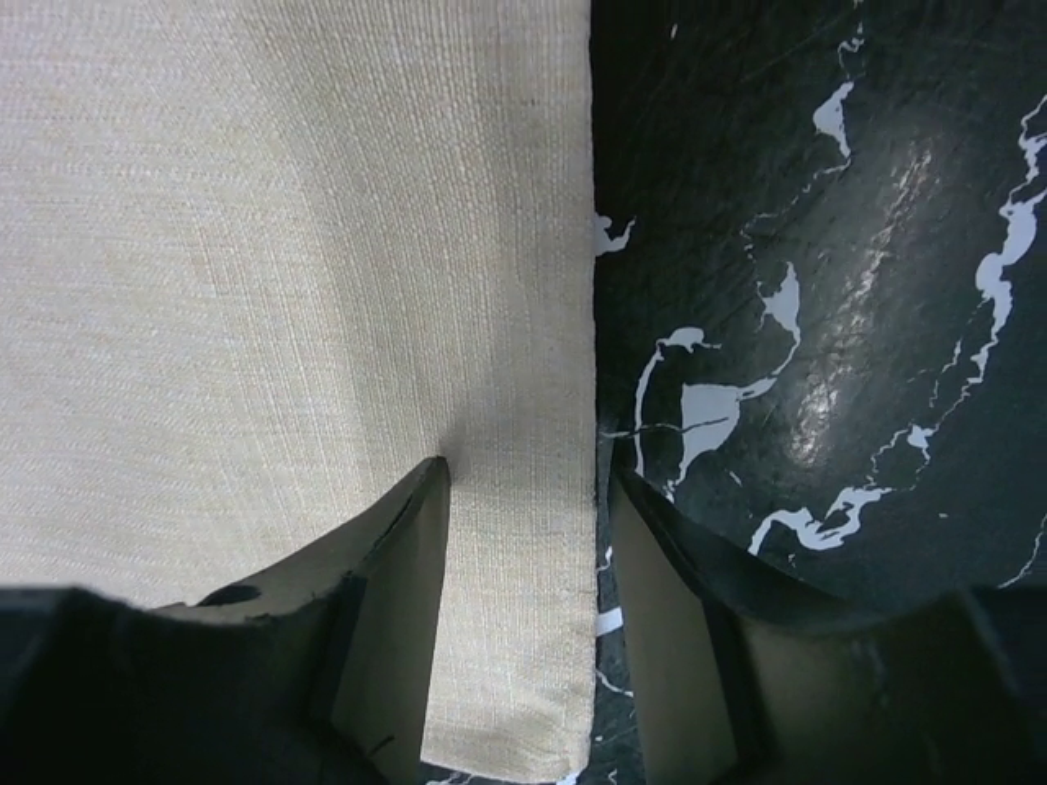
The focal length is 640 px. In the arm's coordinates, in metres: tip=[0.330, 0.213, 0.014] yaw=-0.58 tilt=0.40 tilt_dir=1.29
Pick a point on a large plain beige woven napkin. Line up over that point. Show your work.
Large plain beige woven napkin: pixel (296, 221)
Spot straight below the gripper: (524, 472)
Error right in the image ~ -0.046 m
Error up in the image ~ 0.059 m
Image right, in the arm's axes = (cos(yaw), sin(yaw)) = (cos(-0.58), sin(-0.58)) = (0.836, -0.548)
Image up, in the arm's axes = (-sin(yaw), cos(yaw)) = (0.548, 0.836)
Move = error right * image right + error up * image up = -0.046 * (0.836, -0.548) + 0.059 * (0.548, 0.836) = (-0.006, 0.075) m
New position = tip + move = (0.330, 0.213) + (-0.006, 0.075) = (0.324, 0.288) m
Distance to move = sqrt((-0.006)**2 + 0.075**2) = 0.075 m
Lined up to begin with (within 0.02 m)? 0.075 >= 0.02, so no
